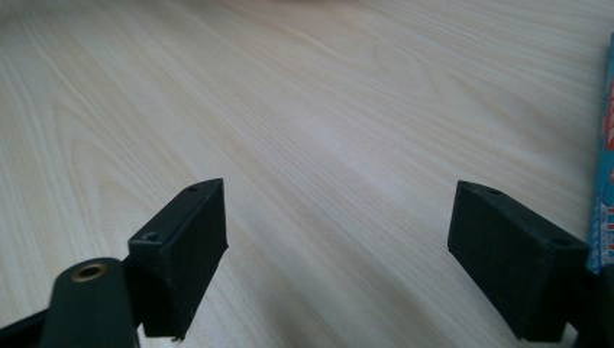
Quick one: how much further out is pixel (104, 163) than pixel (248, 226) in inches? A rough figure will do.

1

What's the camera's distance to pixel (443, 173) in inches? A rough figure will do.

6

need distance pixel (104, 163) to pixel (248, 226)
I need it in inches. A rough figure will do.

4

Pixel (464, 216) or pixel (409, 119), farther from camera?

pixel (409, 119)

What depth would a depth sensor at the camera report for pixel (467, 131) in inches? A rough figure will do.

6

